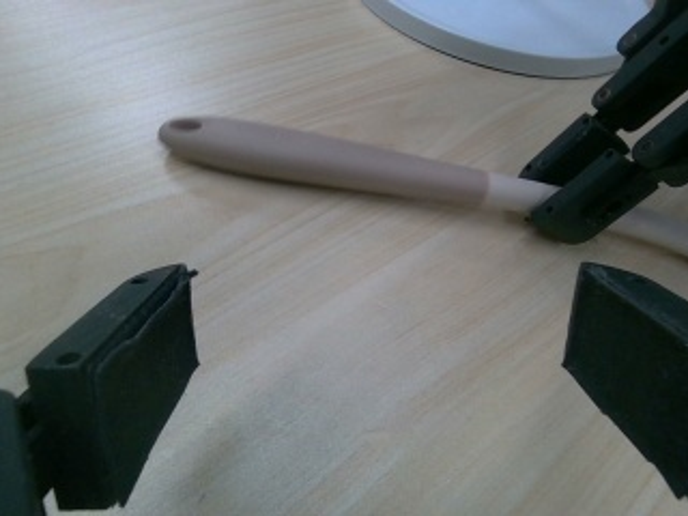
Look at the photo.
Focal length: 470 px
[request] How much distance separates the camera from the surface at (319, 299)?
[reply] It's 16.2 cm away.
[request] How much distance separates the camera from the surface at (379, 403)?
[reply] It's 14.4 cm away.
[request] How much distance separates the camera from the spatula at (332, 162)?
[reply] It's 18.5 cm away.
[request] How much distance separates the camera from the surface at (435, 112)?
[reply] It's 23.6 cm away.
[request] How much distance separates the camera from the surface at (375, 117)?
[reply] It's 22.7 cm away.
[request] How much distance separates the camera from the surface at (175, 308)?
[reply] It's 8.4 cm away.
